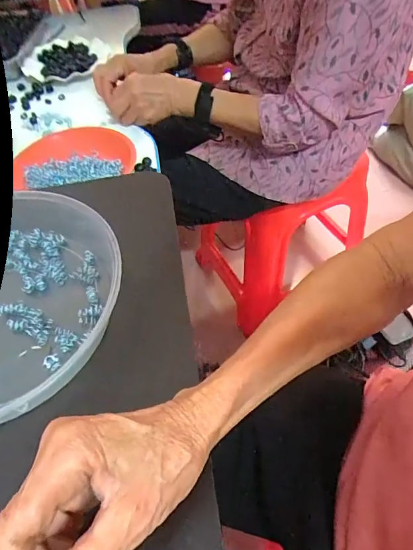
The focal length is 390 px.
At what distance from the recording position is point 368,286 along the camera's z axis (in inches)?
12.09

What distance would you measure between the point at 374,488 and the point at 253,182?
0.555 m

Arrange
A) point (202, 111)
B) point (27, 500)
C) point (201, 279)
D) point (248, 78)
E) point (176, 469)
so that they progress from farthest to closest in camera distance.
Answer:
1. point (201, 279)
2. point (248, 78)
3. point (202, 111)
4. point (176, 469)
5. point (27, 500)

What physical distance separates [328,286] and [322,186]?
0.480m

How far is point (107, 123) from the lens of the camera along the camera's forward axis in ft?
2.316

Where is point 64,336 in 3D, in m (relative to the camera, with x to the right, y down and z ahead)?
(-0.115, 0.050, 0.315)

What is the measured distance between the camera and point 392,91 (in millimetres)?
653

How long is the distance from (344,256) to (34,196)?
29.3 centimetres

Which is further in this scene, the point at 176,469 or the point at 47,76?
the point at 47,76

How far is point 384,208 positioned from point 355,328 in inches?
47.78

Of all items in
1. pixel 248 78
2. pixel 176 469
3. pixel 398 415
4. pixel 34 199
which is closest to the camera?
pixel 176 469

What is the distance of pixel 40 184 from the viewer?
22.79 inches

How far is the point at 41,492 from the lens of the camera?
0.179m

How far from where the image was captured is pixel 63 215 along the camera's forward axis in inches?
14.76

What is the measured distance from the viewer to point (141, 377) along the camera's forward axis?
0.417 meters

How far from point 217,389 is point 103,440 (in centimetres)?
7.4

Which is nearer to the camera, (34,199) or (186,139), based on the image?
(34,199)

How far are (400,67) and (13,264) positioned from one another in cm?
65.1

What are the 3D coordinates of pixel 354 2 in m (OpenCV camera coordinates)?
(0.183, -0.338, 0.481)

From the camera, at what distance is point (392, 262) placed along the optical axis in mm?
305

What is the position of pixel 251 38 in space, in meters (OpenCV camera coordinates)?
(0.082, -0.435, 0.714)

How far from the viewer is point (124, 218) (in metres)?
0.442

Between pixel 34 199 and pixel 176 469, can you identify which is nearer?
pixel 176 469
